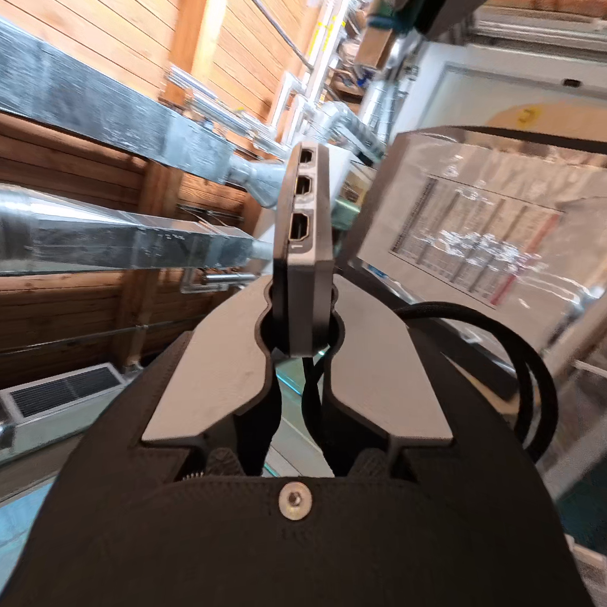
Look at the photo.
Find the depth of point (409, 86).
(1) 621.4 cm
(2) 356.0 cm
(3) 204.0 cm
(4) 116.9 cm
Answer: 2
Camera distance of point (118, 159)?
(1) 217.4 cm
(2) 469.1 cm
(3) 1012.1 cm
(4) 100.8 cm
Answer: 1
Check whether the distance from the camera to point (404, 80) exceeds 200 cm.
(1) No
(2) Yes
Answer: 2
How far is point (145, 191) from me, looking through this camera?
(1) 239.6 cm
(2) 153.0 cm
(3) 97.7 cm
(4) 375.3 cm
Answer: 1
